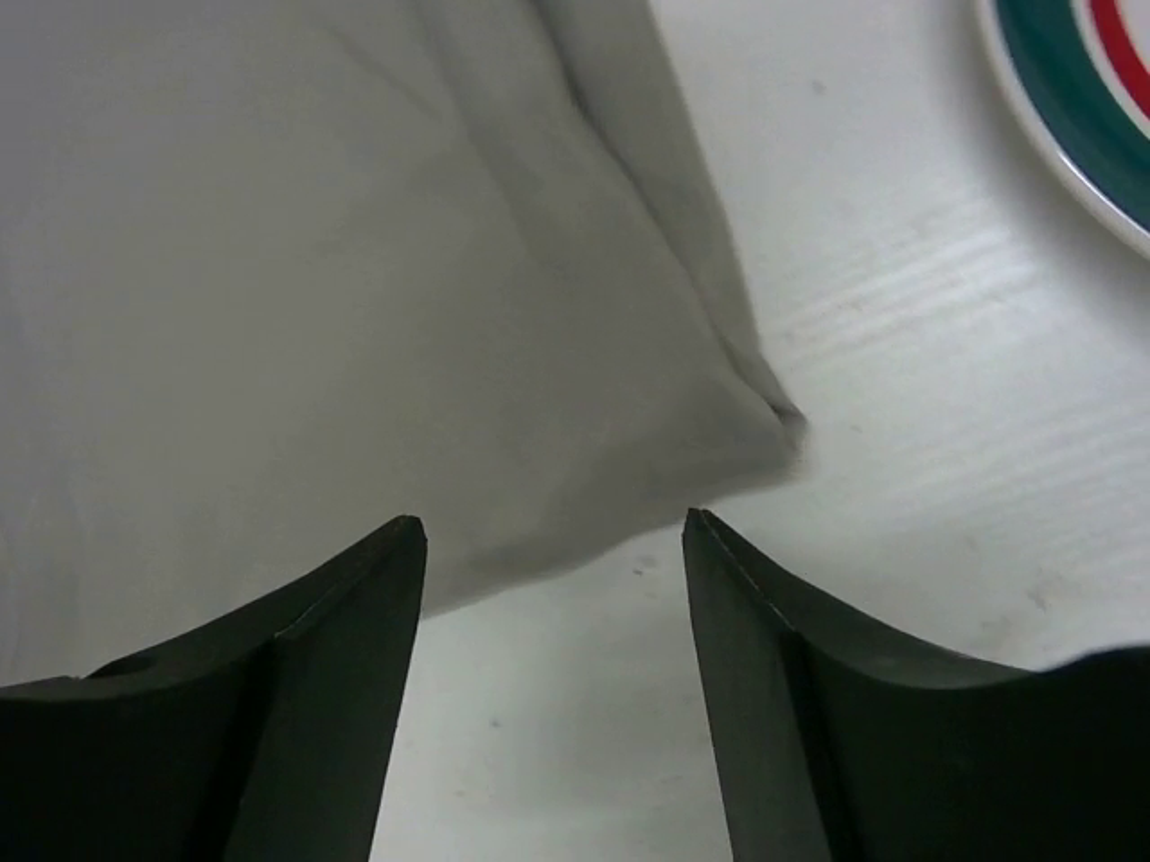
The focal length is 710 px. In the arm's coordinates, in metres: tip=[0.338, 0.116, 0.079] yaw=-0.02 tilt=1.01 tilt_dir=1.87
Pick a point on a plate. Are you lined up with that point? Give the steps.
Plate: pixel (1068, 58)
Where the gripper would land, going straight down: (627, 517)
Offset right in the image: about 0.100 m
Offset up in the image: about 0.095 m
Image right, in the arm's axes = (cos(yaw), sin(yaw)) = (cos(-0.02), sin(-0.02)) = (1.000, -0.020)
Image up, in the arm's axes = (-sin(yaw), cos(yaw)) = (0.020, 1.000)
Move = offset right * image right + offset up * image up = 0.100 * (1.000, -0.020) + 0.095 * (0.020, 1.000) = (0.102, 0.093) m
Target = tip + move = (0.338, 0.116) + (0.102, 0.093) = (0.440, 0.209) m
Length of the move = sqrt(0.102^2 + 0.093^2) = 0.138 m
Lined up (within 0.02 m)? 0.138 >= 0.02, so no
